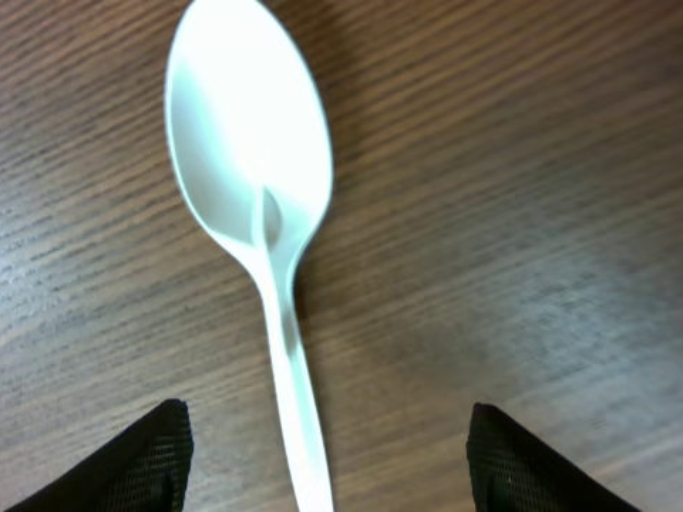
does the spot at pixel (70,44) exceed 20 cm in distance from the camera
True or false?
false
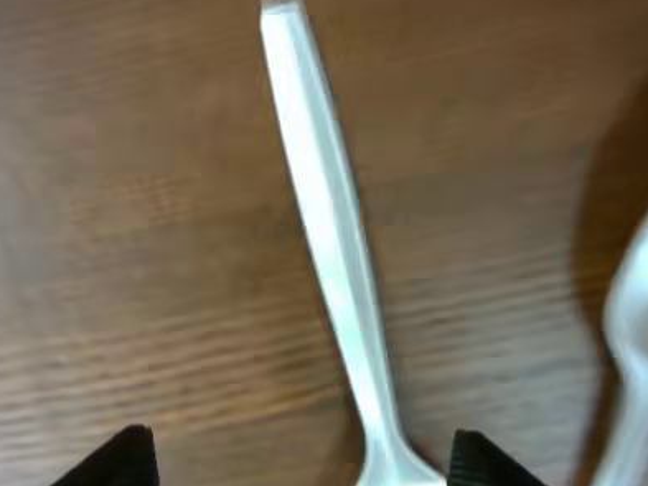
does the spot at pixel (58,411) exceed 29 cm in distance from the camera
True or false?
false
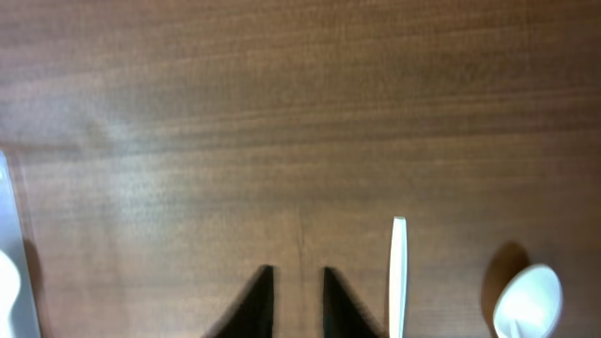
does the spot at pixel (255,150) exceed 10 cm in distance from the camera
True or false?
true
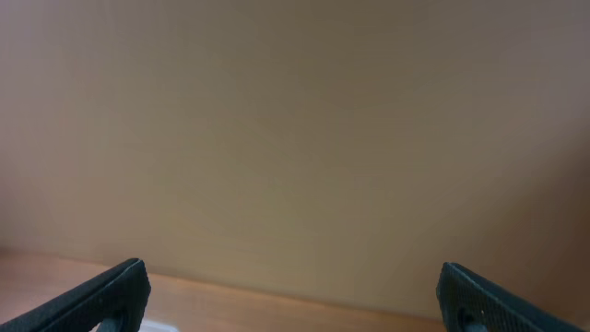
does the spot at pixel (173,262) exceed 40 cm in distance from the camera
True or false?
true
